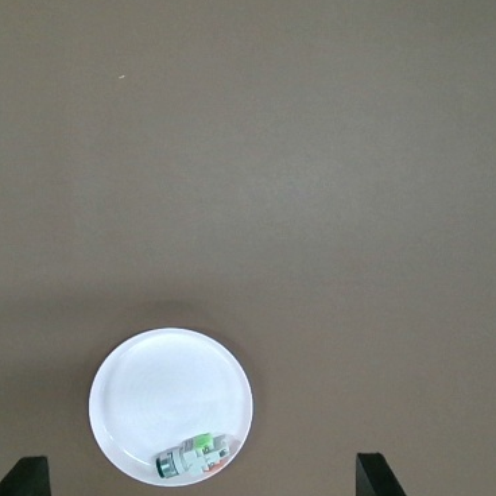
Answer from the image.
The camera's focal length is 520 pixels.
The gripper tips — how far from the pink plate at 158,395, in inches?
17.7 in

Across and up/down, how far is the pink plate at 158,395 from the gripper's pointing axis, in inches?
left 3.0 in, down 5.0 in

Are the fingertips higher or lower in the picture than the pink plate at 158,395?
lower

